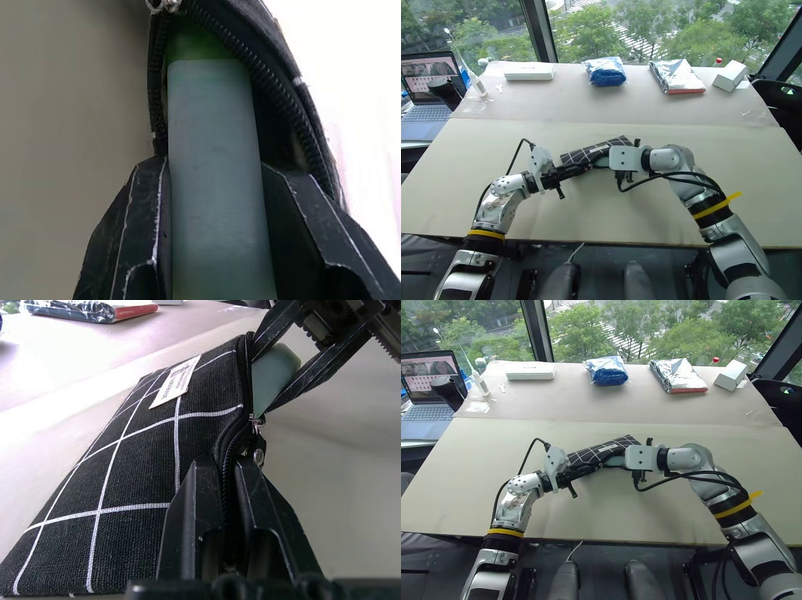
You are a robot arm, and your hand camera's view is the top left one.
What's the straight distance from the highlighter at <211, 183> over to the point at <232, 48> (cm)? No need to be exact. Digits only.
3

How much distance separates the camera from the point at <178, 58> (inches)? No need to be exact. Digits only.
4

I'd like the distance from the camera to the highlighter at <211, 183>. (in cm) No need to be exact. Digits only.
8

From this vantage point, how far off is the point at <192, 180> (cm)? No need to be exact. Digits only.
8

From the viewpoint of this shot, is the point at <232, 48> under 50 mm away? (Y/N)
N

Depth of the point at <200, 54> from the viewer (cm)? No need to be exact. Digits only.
9

